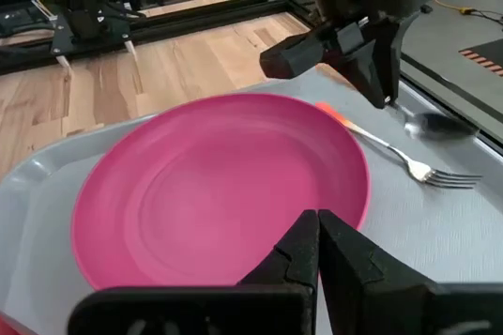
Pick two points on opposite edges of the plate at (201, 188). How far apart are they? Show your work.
Actual span ≈ 24.5 cm
Edge pixels: (75, 255), (346, 130)
Apparent span = √((346 − 75)² + (255 − 130)²) = 298 px
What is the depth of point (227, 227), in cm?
26.9
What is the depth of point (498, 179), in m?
0.275
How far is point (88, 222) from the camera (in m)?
0.247
